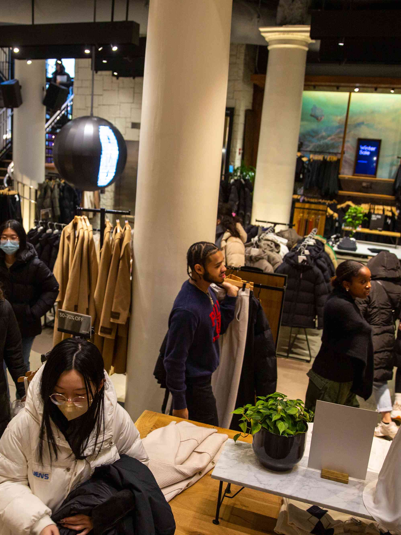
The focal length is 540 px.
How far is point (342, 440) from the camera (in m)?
2.117
